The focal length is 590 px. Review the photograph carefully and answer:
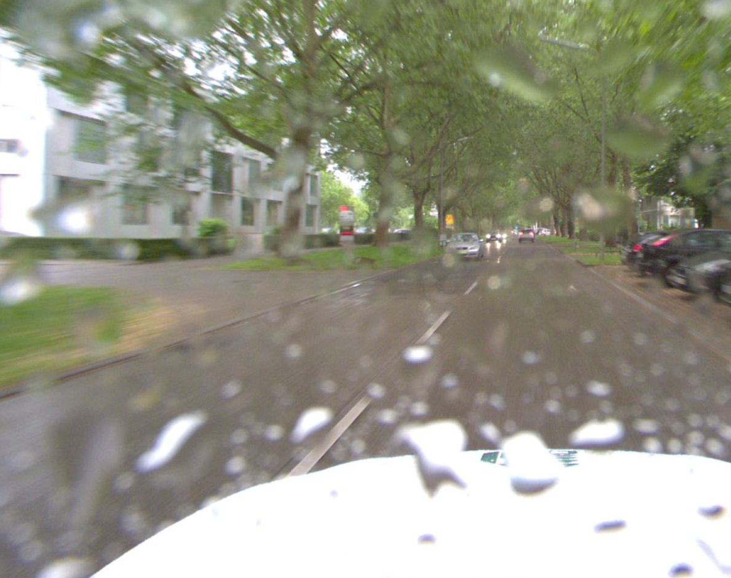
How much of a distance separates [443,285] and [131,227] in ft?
98.4

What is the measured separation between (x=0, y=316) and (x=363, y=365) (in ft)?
20.9

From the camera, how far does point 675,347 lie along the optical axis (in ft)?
22.7

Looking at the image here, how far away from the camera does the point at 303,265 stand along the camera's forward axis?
22670 millimetres

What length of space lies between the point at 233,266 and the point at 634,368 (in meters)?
18.0

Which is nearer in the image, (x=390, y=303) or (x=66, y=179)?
(x=390, y=303)

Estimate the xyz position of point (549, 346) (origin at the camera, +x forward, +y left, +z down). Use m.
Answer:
(7.41, -2.37, 0.75)

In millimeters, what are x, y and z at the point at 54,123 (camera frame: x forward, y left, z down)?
(34910, 15218, -8551)

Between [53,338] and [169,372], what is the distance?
8.53 feet

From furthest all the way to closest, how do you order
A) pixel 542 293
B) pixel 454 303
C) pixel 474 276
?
pixel 474 276, pixel 542 293, pixel 454 303

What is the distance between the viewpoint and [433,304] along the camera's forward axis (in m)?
12.3

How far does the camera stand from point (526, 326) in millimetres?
8987

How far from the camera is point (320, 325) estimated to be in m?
10.6

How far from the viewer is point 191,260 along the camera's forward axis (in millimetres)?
26607

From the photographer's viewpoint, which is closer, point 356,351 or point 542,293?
point 356,351

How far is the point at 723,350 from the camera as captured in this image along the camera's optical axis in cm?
636

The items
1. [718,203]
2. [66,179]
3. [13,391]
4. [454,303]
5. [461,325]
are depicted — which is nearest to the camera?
[13,391]

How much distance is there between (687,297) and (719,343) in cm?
496

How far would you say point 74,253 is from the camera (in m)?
24.7

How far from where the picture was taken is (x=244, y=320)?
39.0 ft

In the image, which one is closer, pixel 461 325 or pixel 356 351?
pixel 356 351

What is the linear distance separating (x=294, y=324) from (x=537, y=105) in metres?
41.1

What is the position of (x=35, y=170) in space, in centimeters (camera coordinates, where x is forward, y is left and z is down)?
(3453, 1571, -606)
